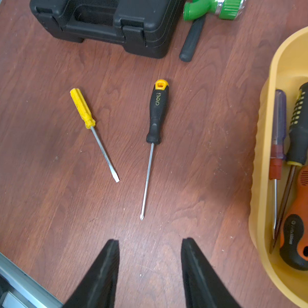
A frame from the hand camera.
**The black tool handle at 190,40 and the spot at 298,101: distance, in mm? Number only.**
164

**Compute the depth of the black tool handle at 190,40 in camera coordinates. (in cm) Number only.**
26.0

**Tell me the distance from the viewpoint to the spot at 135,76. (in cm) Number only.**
28.0

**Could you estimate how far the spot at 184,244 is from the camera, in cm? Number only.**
9.6

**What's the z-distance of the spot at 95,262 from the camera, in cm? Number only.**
7.7

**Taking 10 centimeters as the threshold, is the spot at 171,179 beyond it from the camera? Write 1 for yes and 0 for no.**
1

